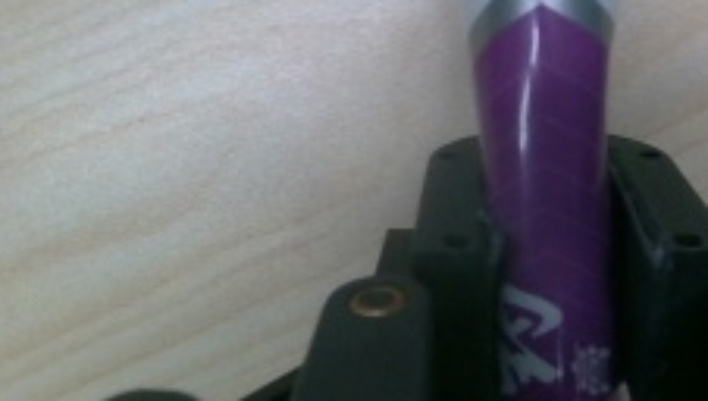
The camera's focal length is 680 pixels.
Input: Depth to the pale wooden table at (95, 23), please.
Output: 116 millimetres
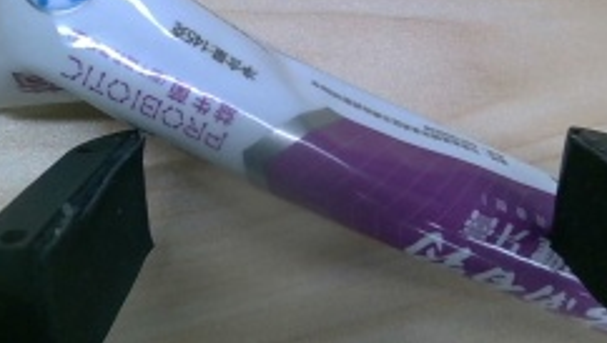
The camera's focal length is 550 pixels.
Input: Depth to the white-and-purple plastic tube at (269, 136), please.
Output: 94 millimetres
